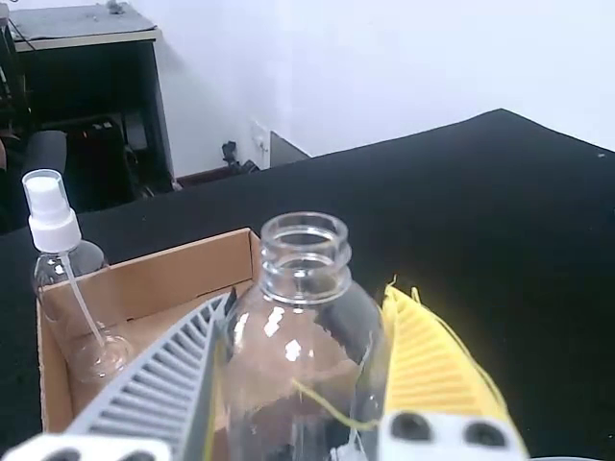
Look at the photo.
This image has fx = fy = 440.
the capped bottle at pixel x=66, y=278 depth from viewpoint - 0.25 m
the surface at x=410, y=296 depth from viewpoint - 0.38 m
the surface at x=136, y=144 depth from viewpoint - 1.59 m
